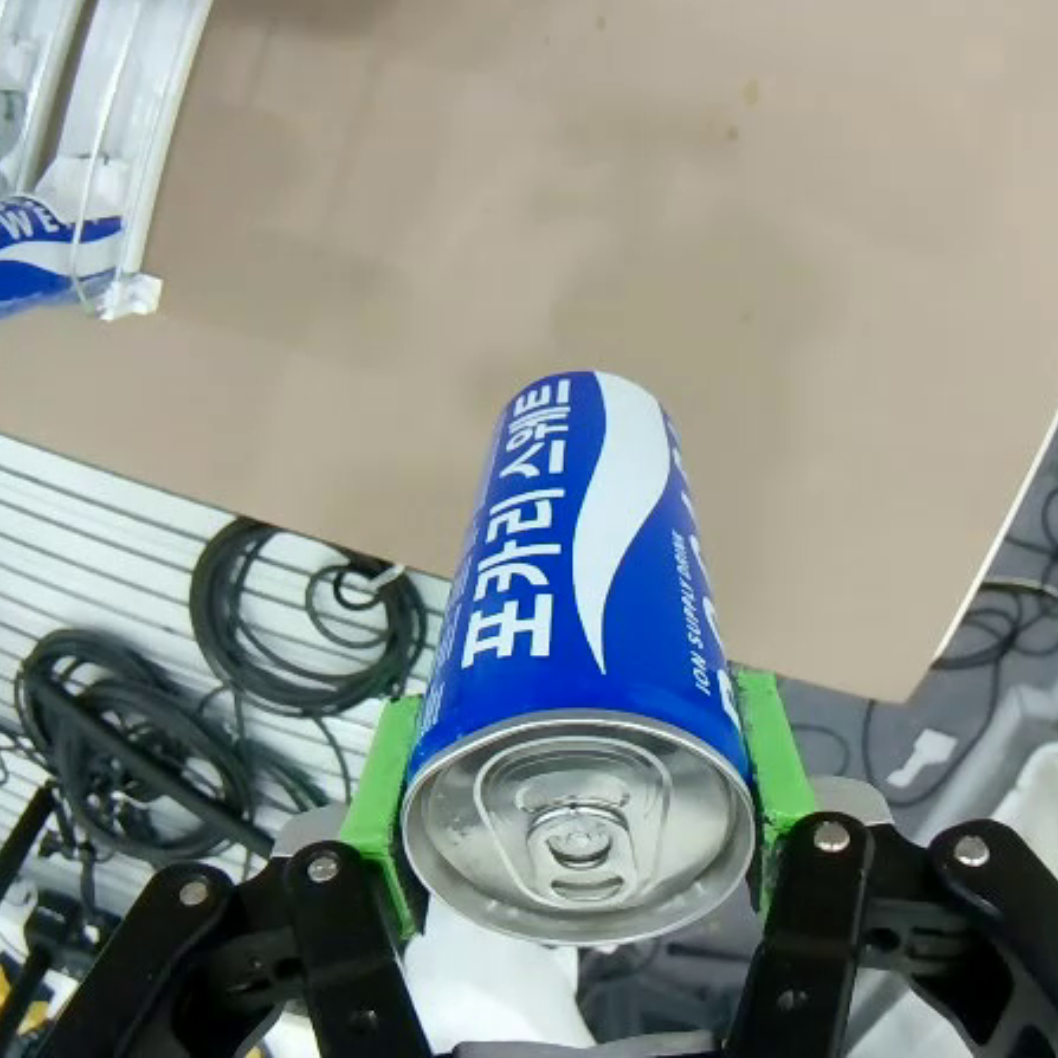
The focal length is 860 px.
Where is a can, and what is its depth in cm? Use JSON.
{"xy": [581, 810], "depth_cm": 11.7}
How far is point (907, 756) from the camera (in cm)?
166.6
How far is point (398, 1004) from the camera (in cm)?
8.1
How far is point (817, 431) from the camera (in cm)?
43.9
